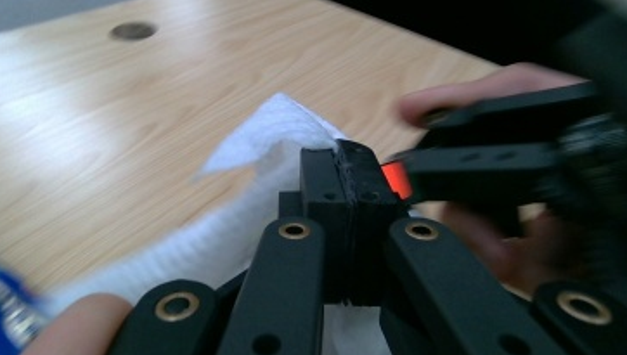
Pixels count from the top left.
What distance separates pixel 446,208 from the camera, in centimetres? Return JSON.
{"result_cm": 14.2}
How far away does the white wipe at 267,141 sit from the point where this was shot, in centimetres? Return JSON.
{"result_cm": 13.9}
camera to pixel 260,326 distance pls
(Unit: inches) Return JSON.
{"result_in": 2.1}
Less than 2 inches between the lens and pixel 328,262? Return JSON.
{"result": false}
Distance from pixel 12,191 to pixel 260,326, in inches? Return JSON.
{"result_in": 10.3}
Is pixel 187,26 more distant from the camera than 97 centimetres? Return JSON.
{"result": false}
